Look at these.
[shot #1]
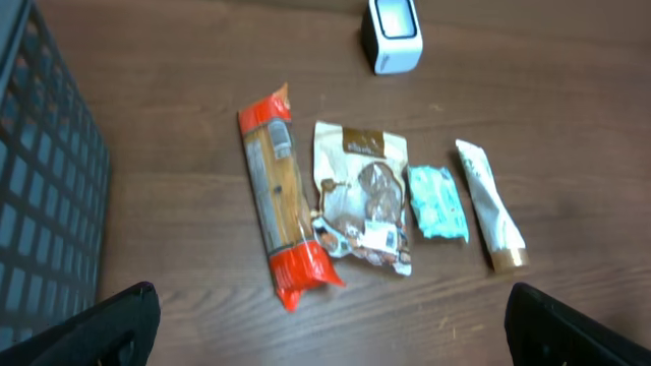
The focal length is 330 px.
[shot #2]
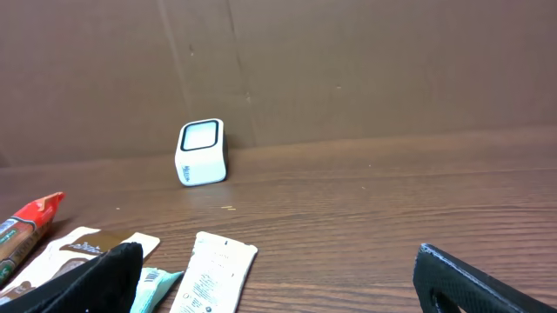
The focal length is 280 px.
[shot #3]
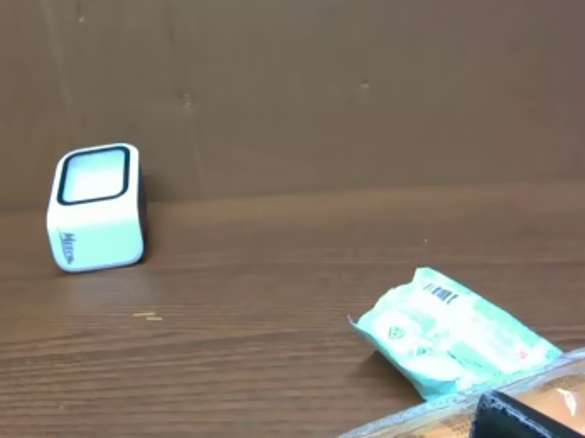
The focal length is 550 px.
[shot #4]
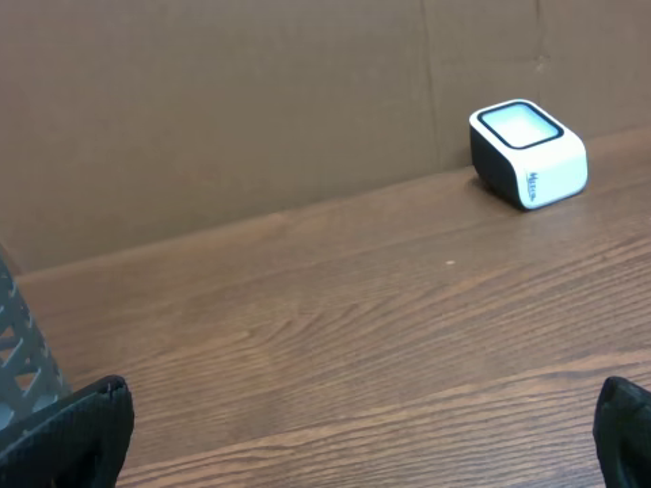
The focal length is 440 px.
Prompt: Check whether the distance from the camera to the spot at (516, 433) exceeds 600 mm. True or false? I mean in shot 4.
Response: false

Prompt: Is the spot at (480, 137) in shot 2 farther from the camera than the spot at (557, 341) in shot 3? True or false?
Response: true

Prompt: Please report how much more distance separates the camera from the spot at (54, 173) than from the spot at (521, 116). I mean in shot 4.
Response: 105 mm

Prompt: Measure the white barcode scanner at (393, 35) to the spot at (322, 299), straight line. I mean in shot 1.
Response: 449 mm

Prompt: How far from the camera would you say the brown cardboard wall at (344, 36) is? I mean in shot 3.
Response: 566 mm

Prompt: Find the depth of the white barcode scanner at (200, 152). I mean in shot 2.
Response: 516 mm

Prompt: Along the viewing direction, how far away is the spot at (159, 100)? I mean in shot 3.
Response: 606 mm

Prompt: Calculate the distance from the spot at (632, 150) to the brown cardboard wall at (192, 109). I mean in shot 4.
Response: 558 mm

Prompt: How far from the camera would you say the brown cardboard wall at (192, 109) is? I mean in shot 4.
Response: 564 mm

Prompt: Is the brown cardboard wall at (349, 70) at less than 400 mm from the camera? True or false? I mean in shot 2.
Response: false

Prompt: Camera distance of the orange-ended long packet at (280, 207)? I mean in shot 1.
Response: 420 mm

